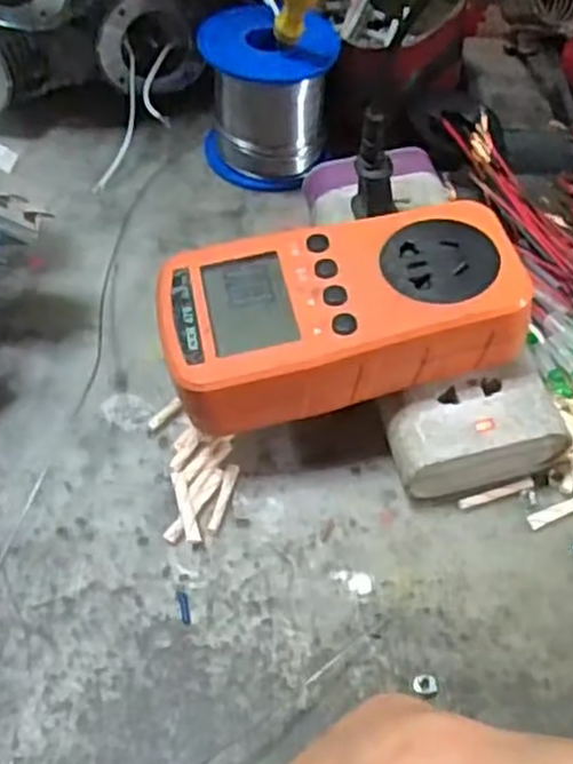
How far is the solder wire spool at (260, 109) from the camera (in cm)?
39.5
